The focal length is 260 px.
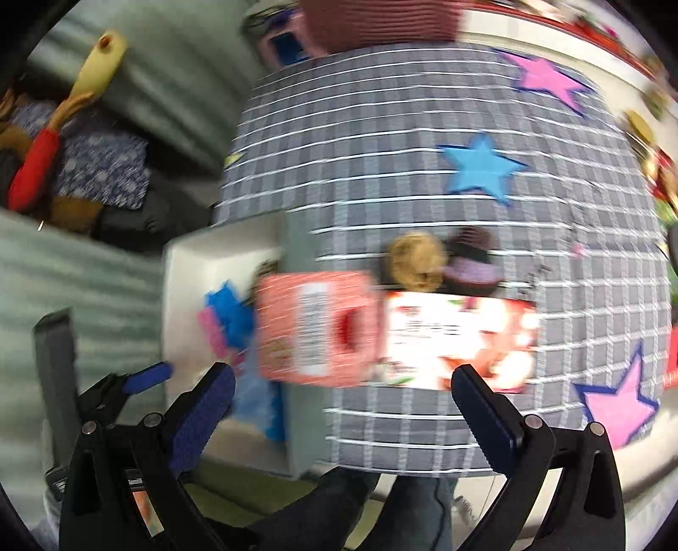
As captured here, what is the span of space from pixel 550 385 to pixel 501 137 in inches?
13.68

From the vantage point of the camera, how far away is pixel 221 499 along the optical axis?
608 millimetres

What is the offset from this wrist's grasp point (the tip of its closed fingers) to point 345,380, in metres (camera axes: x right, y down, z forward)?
(0.001, 0.022, 0.031)

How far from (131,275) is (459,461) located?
0.930 m

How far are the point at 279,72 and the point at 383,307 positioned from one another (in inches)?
23.16

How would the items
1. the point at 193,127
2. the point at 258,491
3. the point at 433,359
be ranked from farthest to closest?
the point at 193,127 > the point at 258,491 > the point at 433,359

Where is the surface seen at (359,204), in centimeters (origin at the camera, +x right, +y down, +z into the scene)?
(2.4, -11.3, 33.7)

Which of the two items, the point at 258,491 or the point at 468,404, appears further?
the point at 258,491

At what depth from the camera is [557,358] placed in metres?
0.229

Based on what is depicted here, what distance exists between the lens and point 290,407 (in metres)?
0.220

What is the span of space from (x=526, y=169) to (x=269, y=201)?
38.9 cm

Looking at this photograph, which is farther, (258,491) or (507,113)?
(258,491)

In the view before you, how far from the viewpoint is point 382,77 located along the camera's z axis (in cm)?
36.0

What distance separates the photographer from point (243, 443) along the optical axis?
0.958 ft

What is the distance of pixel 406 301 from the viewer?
0.785 feet

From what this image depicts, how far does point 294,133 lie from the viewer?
0.394m

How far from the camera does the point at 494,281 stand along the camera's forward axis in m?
0.235

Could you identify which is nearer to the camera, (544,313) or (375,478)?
(544,313)

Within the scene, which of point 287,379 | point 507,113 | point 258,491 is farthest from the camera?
point 258,491

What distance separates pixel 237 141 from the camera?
435 millimetres

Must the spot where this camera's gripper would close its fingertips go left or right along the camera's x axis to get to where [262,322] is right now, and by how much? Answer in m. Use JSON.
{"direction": "left", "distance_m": 0.059}

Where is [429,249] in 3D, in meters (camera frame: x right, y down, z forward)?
(0.084, -0.037, 0.238)

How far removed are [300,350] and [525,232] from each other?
29.6cm

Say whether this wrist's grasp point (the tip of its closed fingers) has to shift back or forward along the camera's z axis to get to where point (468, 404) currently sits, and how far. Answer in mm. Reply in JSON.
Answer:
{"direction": "back", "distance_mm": 44}

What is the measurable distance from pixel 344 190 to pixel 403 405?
11.42 inches

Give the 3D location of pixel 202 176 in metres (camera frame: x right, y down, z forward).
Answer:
(-0.558, -0.452, 0.872)

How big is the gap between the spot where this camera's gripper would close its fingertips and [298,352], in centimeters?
5.1
